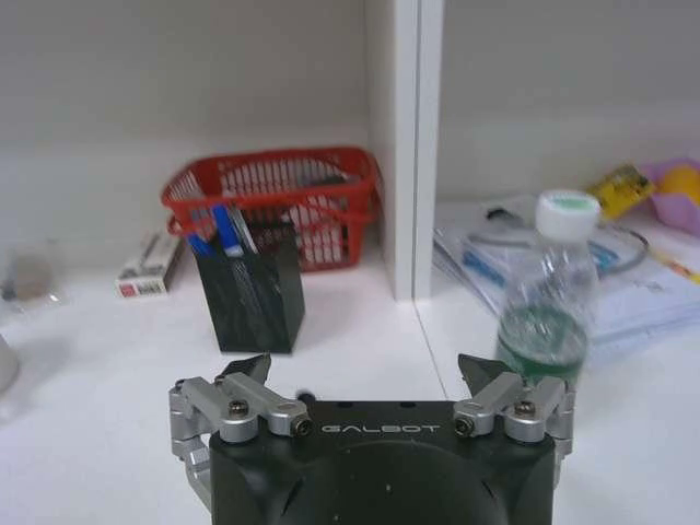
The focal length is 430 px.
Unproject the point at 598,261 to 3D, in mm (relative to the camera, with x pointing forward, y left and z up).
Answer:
(466, -278, 4)

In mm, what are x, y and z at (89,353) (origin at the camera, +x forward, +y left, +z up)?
(422, 253, -87)

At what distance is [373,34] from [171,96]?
28.2 cm

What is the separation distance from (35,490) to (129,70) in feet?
1.583

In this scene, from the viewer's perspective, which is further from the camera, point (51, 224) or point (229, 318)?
point (51, 224)

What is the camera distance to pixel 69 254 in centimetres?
61.7

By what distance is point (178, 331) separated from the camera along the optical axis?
17.52 inches

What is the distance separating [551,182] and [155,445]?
2.095 ft

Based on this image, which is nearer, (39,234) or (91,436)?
(91,436)

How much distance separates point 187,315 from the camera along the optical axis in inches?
18.48

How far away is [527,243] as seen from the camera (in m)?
0.461

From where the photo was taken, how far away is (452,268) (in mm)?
517

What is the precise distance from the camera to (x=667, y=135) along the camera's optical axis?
63.9 centimetres

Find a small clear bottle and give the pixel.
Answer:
(550, 291)

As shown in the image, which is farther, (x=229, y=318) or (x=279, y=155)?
(x=279, y=155)

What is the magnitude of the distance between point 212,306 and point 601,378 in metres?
0.339

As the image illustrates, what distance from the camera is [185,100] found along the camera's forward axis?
569 mm

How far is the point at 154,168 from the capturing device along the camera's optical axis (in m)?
0.613
